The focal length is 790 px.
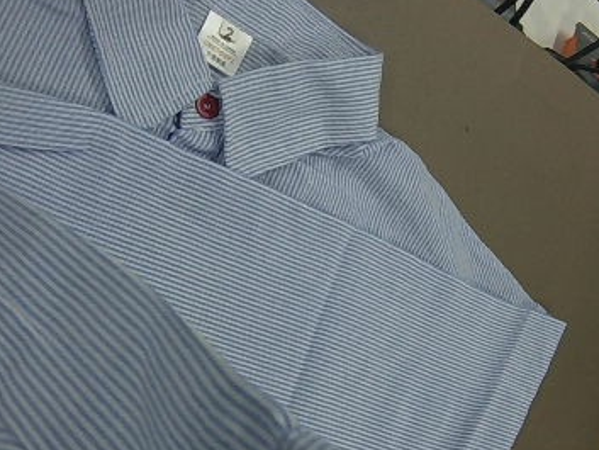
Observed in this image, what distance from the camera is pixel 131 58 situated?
37.5 centimetres

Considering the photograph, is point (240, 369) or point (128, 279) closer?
point (128, 279)

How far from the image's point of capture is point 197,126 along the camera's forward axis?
39.1cm

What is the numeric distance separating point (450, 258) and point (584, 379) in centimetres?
15.7

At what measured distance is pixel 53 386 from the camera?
215 mm

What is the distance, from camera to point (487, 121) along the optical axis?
0.505 m

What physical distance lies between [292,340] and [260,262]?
0.151 ft

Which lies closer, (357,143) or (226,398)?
(226,398)

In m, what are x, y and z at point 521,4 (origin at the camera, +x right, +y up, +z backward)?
(0.152, 0.150, -0.546)

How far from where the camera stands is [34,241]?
23.9 centimetres

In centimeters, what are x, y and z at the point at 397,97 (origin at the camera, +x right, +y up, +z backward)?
(5.8, 7.4, -46.7)

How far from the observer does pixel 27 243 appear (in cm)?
24.1

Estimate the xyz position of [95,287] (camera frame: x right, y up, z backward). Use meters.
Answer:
(-0.057, -0.018, -0.221)

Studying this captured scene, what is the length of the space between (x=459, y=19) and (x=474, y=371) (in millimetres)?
217

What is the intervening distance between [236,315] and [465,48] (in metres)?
0.227

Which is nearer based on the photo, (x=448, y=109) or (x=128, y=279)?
(x=128, y=279)

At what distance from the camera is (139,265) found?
374mm

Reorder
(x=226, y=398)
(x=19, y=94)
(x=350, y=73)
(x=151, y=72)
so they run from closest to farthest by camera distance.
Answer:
(x=226, y=398)
(x=19, y=94)
(x=151, y=72)
(x=350, y=73)

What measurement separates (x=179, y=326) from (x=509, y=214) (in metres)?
0.352

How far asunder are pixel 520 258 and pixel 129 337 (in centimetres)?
36.0

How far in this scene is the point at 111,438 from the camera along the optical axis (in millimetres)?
205

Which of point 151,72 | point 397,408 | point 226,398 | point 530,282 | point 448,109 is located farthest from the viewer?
point 530,282

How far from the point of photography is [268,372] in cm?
40.9
